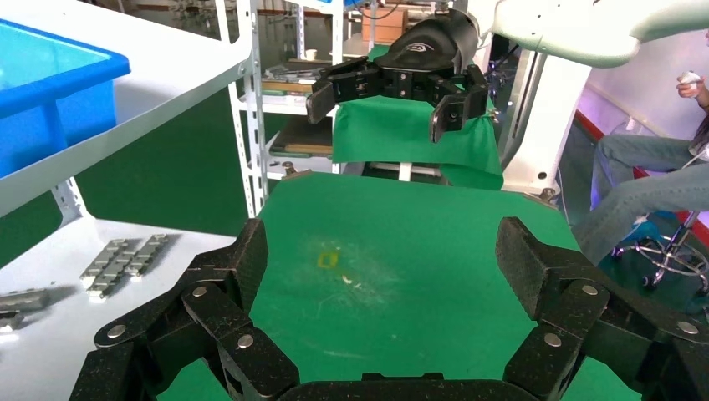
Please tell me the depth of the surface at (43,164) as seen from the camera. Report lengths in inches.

12.2 inches

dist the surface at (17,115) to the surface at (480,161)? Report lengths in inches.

50.0 inches

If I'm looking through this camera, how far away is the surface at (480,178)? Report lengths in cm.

136.6 centimetres

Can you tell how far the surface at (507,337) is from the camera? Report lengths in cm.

48.6 centimetres

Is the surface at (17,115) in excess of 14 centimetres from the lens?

yes

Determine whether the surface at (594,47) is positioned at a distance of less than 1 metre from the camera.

yes

